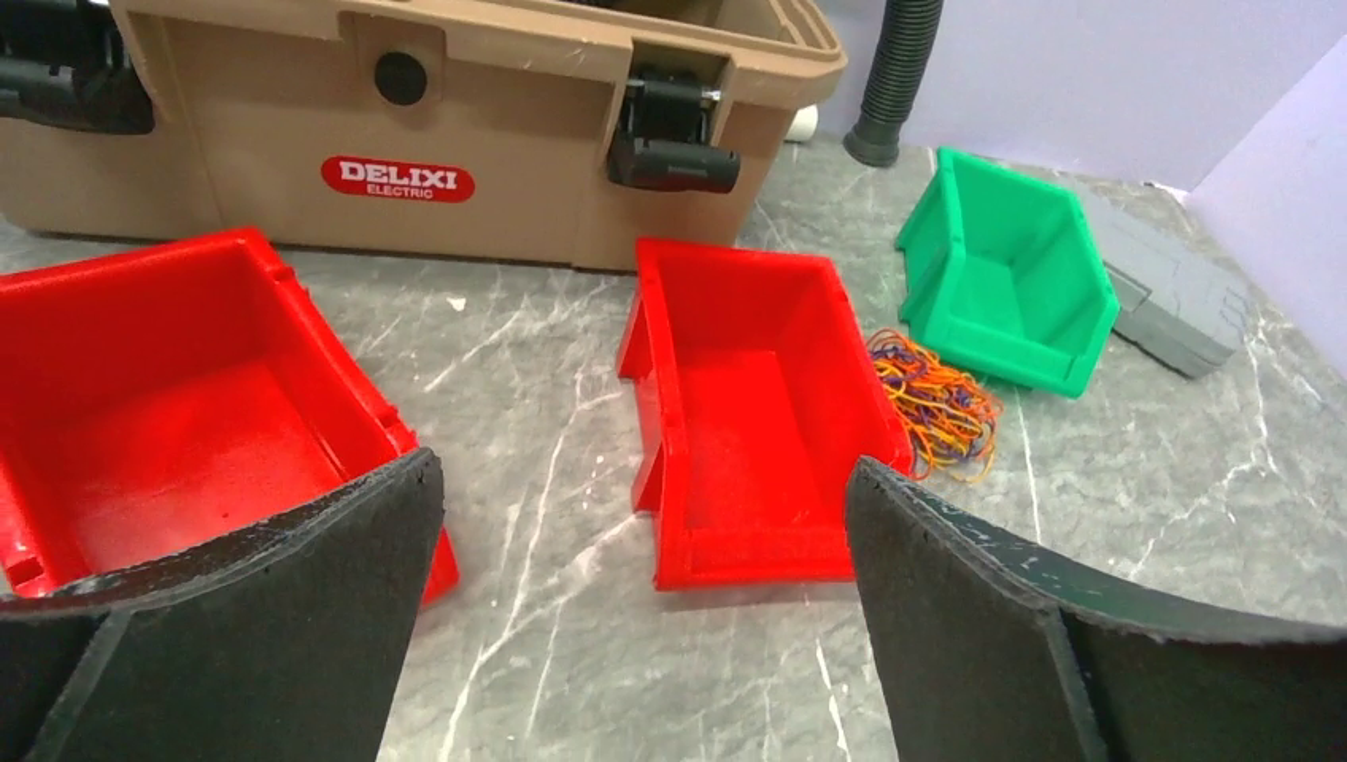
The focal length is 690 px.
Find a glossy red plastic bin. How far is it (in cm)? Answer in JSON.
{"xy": [764, 408], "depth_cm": 42.4}
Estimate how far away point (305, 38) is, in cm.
29.9
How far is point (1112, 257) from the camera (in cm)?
55.8
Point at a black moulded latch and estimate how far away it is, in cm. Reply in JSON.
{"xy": [666, 157], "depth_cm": 30.2}
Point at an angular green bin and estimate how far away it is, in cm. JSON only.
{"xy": [1012, 302], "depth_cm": 56.2}
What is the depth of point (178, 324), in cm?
30.5
